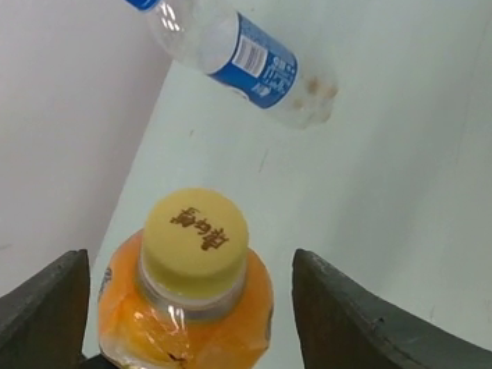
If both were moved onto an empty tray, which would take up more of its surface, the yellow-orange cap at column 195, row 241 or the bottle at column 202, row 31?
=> the bottle
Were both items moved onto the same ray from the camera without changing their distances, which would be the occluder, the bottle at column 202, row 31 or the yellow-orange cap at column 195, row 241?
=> the yellow-orange cap
